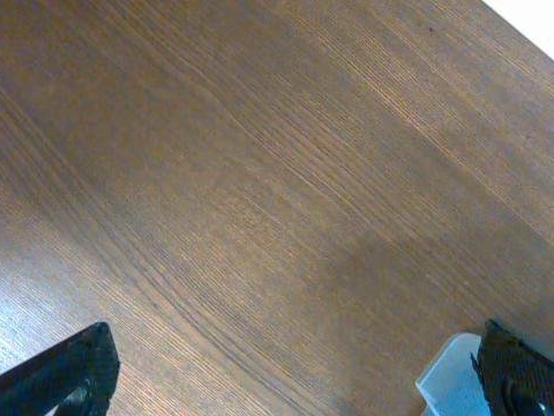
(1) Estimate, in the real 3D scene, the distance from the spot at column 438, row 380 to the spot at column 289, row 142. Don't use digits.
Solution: Twenty-five centimetres.
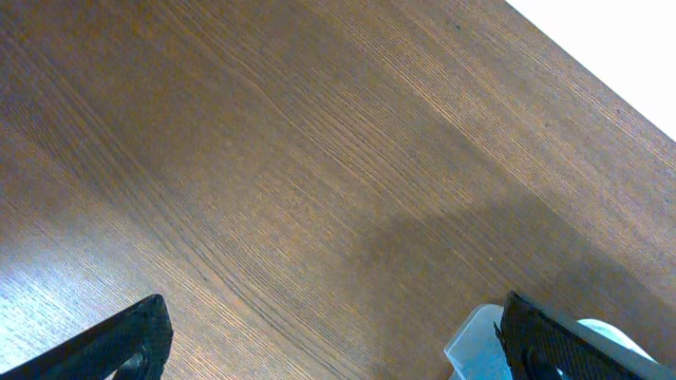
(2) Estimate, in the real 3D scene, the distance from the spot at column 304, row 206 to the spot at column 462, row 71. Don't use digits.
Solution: Twenty-two centimetres.
